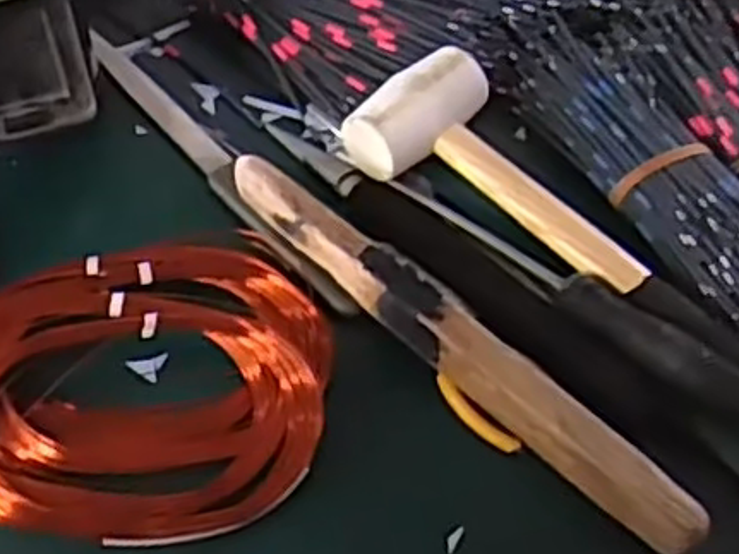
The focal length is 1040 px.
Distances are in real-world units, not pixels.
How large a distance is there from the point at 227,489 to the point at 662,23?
1.233 ft

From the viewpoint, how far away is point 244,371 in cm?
48.7

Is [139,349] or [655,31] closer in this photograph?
[139,349]

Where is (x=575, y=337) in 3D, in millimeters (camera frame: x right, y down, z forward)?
(99, 29, 510)

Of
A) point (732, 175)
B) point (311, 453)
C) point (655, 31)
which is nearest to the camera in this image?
point (311, 453)

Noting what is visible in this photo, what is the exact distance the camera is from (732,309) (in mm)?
515

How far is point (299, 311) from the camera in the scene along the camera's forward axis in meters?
0.51

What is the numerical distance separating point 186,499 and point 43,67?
0.800ft

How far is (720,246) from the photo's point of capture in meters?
0.52

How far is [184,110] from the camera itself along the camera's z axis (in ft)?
2.02

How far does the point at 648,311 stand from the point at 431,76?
0.17m

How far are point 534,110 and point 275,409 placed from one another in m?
0.24

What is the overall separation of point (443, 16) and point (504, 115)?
7.1cm

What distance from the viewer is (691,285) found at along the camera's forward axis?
20.70 inches

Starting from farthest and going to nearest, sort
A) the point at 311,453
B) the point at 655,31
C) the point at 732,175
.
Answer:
the point at 655,31, the point at 732,175, the point at 311,453

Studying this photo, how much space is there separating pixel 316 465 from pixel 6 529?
0.14 metres

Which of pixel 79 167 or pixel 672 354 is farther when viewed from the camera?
pixel 79 167

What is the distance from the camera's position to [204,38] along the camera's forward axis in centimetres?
64.2

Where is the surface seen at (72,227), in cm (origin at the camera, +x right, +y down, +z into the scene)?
(-16.4, -2.8, 57.1)

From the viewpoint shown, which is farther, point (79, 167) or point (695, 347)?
point (79, 167)

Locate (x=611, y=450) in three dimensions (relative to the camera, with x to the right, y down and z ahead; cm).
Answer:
(10.4, 7.4, 45.7)

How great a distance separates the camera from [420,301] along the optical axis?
492mm

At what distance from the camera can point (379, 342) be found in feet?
1.67
